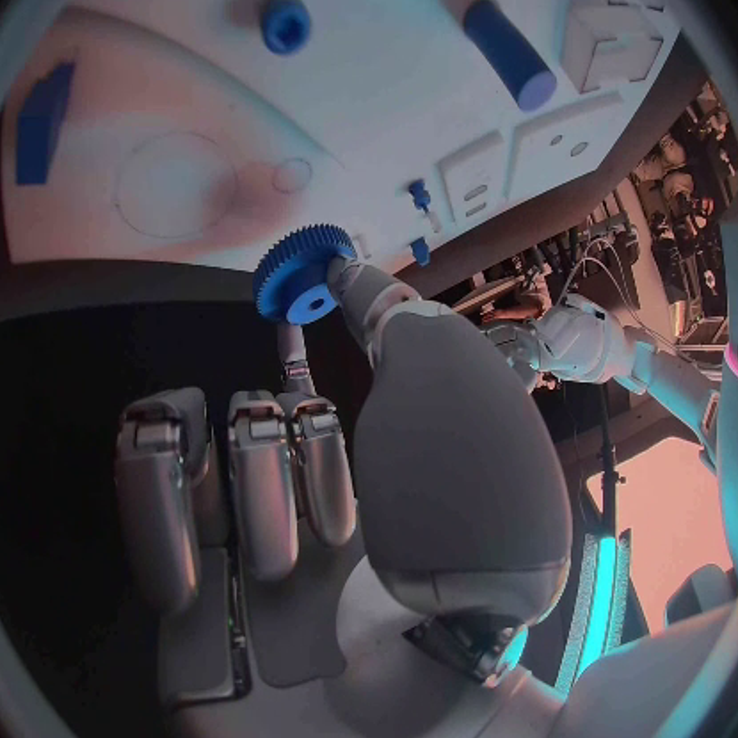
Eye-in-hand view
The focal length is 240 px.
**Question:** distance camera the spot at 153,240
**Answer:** 10 centimetres

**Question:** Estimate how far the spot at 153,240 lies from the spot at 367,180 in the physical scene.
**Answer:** 14 centimetres

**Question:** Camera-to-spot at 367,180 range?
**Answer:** 15 centimetres

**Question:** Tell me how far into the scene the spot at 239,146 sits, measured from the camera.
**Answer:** 8 centimetres

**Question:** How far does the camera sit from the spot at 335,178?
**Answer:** 13 centimetres

